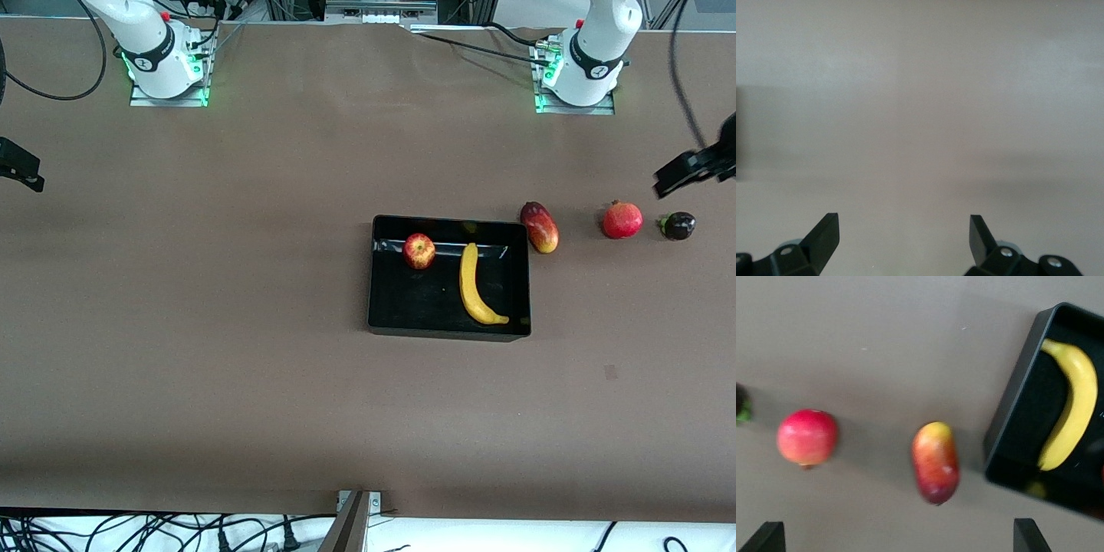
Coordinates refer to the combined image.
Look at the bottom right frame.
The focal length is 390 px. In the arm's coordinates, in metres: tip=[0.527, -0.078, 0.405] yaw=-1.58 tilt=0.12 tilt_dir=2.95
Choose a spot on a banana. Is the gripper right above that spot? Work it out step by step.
Banana: at (1072, 400)
Spot straight below the gripper: (925, 368)
Gap right in the picture ~ 0.204 m
Gap up in the picture ~ -0.043 m
Picture right, in the arm's axes = (cos(yaw), sin(yaw)) = (cos(-1.58), sin(-1.58)) = (-0.009, -1.000)
Picture up, in the arm's axes = (-sin(yaw), cos(yaw)) = (1.000, -0.009)
Move = gap right * picture right + gap up * picture up = 0.204 * (-0.009, -1.000) + (-0.043) * (1.000, -0.009) = (-0.045, -0.204) m
Goal = tip + move = (0.527, -0.078) + (-0.045, -0.204) = (0.482, -0.282) m
Distance to move = sqrt((-0.045)**2 + (-0.204)**2) = 0.209 m
Lined up (within 0.02 m)? 0.209 >= 0.02, so no
